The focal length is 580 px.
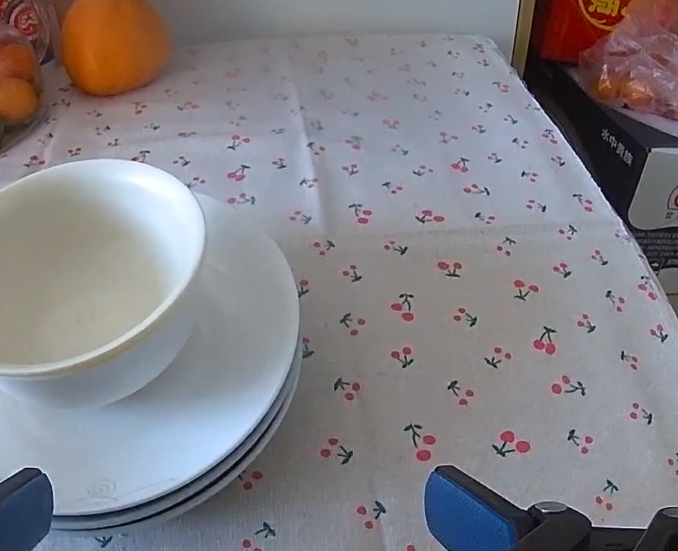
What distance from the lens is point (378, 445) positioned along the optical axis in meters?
0.24

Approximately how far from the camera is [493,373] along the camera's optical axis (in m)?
0.27

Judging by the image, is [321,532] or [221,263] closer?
[321,532]

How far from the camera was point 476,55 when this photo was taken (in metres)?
0.53

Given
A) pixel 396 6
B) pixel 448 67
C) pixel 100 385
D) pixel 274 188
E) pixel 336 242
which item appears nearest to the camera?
pixel 100 385

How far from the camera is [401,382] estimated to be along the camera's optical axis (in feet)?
0.88

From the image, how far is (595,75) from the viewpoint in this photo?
0.67 meters

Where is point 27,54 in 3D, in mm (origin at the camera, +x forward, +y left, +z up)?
(409, 247, 190)

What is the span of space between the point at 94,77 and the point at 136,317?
300 millimetres

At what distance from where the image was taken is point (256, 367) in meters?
0.22

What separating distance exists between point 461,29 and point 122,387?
547 millimetres

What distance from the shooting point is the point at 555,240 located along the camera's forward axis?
1.129 feet

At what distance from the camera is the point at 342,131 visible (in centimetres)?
42.3

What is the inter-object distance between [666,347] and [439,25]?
43.0 centimetres

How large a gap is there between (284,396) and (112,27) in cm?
35.5

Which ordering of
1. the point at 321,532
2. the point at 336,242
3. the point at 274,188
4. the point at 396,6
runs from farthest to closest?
the point at 396,6, the point at 274,188, the point at 336,242, the point at 321,532

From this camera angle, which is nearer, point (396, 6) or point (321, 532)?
point (321, 532)

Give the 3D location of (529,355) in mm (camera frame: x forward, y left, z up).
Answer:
(283, -97, -38)

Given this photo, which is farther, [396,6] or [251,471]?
[396,6]

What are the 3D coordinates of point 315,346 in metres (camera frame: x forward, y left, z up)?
(0.282, 0.011, -0.034)

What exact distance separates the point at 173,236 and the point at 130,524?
0.382 ft

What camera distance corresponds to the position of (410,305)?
30.3 centimetres

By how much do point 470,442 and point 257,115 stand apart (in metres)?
0.30
